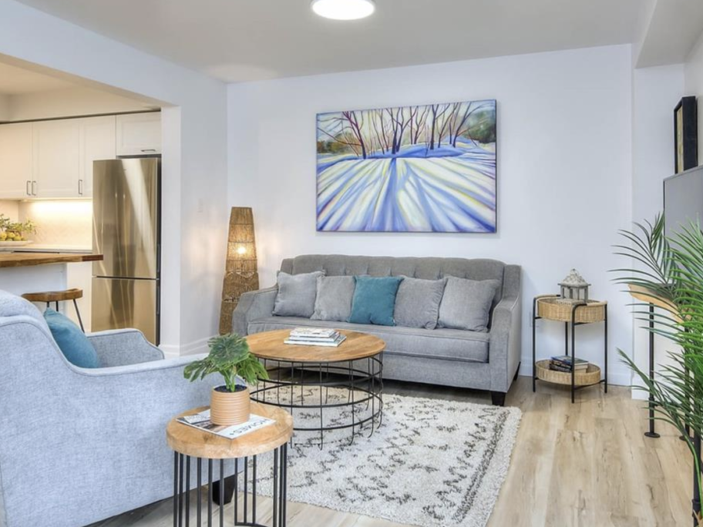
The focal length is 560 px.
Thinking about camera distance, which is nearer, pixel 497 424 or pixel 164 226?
pixel 497 424

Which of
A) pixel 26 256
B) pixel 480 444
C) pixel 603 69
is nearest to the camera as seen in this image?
pixel 480 444

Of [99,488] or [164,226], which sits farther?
[164,226]

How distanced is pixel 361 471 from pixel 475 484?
514 millimetres

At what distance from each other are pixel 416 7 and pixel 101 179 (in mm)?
3197

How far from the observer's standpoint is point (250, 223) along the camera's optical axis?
17.0 ft

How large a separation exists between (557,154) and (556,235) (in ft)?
2.05

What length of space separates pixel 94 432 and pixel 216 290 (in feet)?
11.3

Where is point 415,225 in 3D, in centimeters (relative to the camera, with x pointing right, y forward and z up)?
(54, 473, 32)

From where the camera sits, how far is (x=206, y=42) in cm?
419

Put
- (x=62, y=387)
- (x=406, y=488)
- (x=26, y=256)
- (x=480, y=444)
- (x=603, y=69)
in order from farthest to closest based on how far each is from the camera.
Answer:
(x=603, y=69) → (x=26, y=256) → (x=480, y=444) → (x=406, y=488) → (x=62, y=387)

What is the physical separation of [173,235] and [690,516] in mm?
4089

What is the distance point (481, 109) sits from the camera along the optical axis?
176 inches

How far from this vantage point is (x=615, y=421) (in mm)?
3393

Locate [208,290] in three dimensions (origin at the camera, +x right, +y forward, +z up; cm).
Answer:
(-133, 521, -26)

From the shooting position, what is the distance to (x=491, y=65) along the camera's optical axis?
4517 mm

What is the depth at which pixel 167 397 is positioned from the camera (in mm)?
2061

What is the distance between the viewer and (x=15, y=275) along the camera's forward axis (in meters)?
3.59

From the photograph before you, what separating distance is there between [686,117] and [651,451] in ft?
6.46

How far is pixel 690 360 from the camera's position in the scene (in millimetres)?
1743

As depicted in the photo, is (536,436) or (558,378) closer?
(536,436)

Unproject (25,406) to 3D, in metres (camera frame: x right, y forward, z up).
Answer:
(-1.04, 1.77, -0.45)

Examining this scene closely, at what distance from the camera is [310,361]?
9.07 feet
